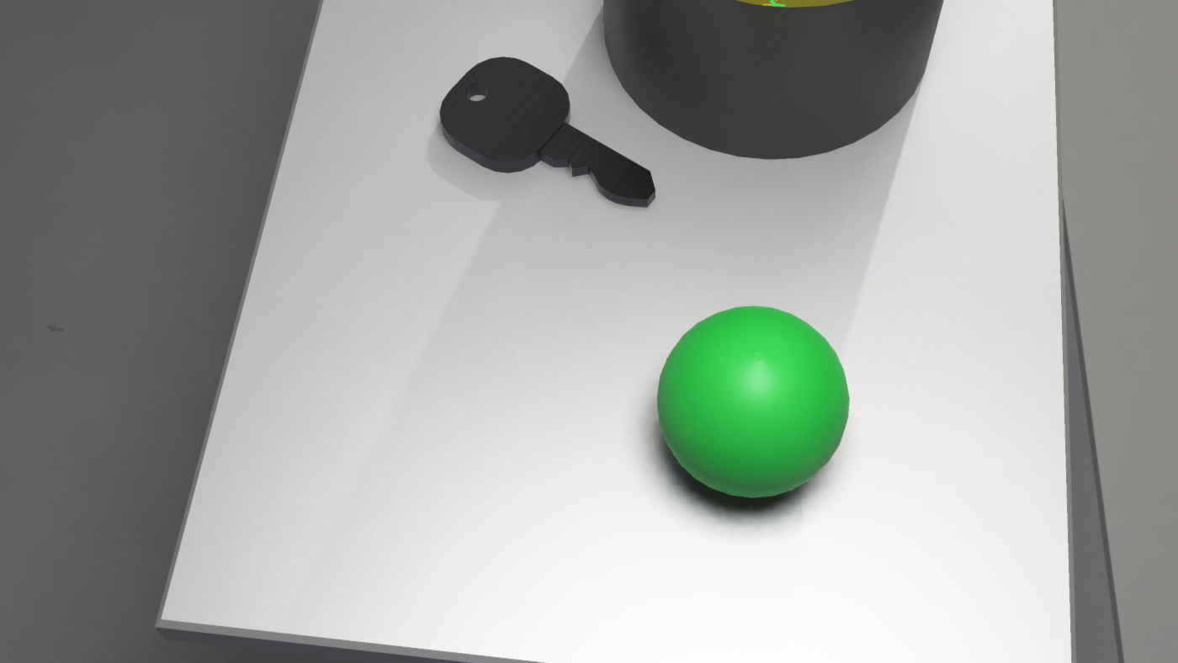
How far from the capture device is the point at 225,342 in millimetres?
418

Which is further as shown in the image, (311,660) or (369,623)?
(311,660)

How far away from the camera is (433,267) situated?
264 mm

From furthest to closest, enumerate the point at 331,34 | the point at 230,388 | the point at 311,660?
the point at 311,660 > the point at 331,34 > the point at 230,388

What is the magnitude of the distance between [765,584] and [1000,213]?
0.079 m

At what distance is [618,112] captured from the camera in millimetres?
279

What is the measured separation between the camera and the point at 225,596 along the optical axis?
0.775 feet

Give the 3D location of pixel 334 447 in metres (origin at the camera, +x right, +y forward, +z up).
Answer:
(-0.040, 0.248, -0.018)

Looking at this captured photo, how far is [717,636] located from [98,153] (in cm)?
28.7

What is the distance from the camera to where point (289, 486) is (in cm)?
24.5

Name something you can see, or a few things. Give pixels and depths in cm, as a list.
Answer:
- ball (753, 401): 22.0 cm

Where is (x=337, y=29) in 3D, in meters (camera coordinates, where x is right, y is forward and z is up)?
(-0.047, 0.289, 0.056)

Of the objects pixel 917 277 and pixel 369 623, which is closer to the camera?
pixel 369 623

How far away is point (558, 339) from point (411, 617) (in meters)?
0.052

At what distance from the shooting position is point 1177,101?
154.4 centimetres

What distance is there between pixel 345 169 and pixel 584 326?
0.173 feet

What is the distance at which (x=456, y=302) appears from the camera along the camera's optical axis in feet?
0.854

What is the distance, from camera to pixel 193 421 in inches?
16.00
